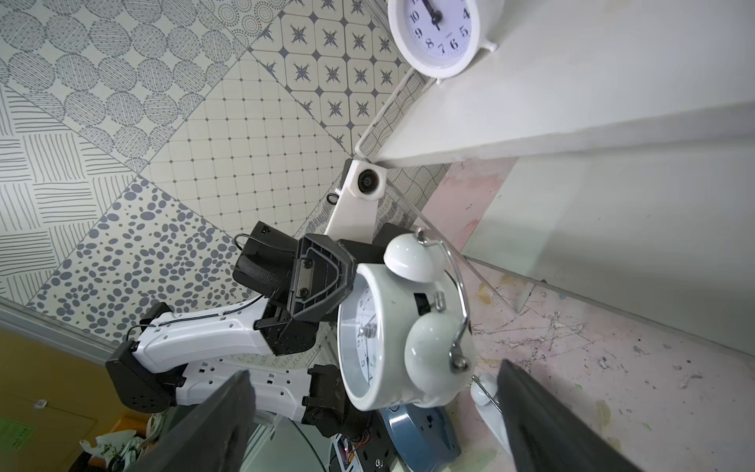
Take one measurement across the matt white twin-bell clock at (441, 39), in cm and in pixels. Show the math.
Real span ≈ 8.6 cm
Opposite edges: (394, 39), (488, 39)
Apparent span = 488 − 394 = 94 px
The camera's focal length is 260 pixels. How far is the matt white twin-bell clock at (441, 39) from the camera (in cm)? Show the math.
Distance = focal length × real span / apparent span = 260 × 8.6 / 94 = 23.8 cm
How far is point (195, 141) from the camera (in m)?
0.59
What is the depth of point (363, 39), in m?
0.72
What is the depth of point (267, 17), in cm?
61.2
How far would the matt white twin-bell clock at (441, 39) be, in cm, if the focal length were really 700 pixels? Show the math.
Distance = focal length × real span / apparent span = 700 × 8.6 / 94 = 64.0 cm
